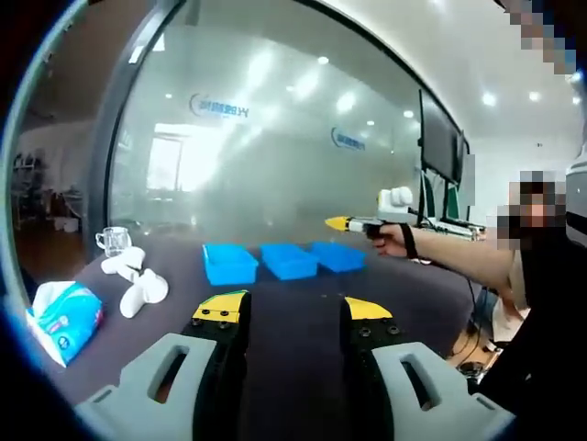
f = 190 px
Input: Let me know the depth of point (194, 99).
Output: Approximately 557 millimeters.
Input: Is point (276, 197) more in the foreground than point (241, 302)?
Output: No.
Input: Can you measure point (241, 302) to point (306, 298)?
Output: Approximately 331 millimeters.
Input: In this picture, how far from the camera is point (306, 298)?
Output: Approximately 394 millimeters.
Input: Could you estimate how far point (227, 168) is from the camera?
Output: Approximately 668 millimeters.
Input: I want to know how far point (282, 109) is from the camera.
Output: Approximately 739 millimeters.
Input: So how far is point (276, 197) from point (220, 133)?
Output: Approximately 338 millimeters.
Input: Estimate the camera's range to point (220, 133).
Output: Approximately 632 millimeters.
